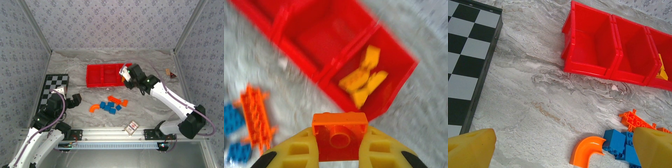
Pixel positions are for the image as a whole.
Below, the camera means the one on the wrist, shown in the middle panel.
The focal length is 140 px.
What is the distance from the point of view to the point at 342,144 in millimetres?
83

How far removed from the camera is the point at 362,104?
0.917 ft

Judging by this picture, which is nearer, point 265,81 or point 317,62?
point 265,81

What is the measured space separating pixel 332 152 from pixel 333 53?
26.2cm

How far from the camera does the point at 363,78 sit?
0.954 ft

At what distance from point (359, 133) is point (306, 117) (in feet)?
0.696

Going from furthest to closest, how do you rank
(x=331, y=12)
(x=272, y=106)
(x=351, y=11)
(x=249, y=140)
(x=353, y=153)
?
1. (x=331, y=12)
2. (x=351, y=11)
3. (x=272, y=106)
4. (x=249, y=140)
5. (x=353, y=153)

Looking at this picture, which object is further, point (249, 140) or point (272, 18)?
point (272, 18)

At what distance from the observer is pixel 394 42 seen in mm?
282

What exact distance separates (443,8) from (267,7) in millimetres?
482

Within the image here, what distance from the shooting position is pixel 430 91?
1.232 ft

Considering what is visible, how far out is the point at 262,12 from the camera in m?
0.297

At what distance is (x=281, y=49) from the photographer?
0.263 m

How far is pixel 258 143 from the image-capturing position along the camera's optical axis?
23.2cm

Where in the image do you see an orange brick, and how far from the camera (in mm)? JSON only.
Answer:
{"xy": [339, 134], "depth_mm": 81}

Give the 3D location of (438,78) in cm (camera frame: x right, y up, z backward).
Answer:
(29.7, 1.6, -39.3)

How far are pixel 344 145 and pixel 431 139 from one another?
1.200 ft

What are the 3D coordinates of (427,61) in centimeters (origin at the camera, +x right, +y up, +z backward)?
(26.5, 6.5, -39.6)

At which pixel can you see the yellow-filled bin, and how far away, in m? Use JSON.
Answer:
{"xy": [399, 75], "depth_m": 0.288}
